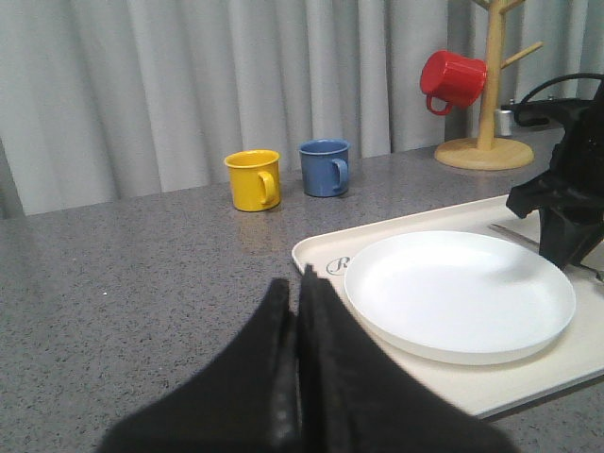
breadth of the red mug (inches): 3.8
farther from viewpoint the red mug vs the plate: red mug
